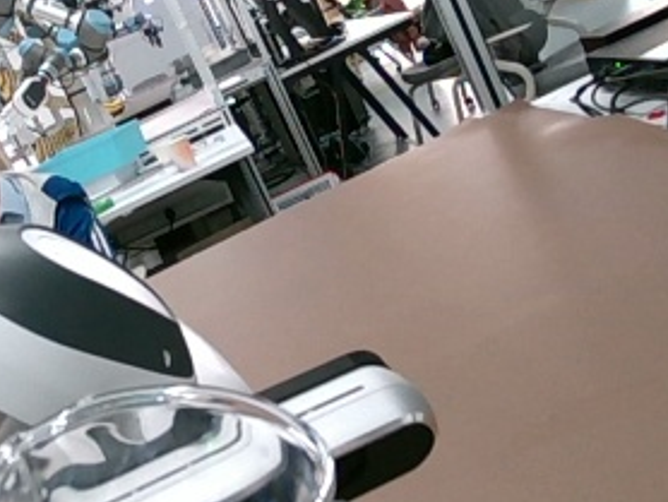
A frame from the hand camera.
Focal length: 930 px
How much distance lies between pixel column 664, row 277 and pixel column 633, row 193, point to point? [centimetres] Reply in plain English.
approx 20.7 centimeters
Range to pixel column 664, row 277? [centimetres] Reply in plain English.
That's 71.7 centimeters.
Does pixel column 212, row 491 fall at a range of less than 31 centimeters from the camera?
yes
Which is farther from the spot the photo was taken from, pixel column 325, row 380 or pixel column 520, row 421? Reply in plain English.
My answer is pixel column 520, row 421.
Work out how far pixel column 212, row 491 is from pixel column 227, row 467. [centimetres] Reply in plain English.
Estimated: 0.5 centimeters.
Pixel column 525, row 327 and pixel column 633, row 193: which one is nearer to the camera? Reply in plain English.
It's pixel column 525, row 327.
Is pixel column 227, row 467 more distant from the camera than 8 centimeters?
yes
